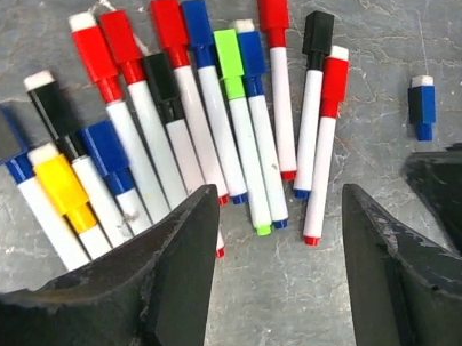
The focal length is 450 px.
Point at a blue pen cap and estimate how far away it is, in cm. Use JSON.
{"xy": [104, 149], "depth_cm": 19.8}
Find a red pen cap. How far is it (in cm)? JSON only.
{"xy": [114, 23], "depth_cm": 20.1}
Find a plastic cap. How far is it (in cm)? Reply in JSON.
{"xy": [168, 23], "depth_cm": 21.3}
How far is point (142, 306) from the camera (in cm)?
6.9
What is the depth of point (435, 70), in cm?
29.5
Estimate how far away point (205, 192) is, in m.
0.134
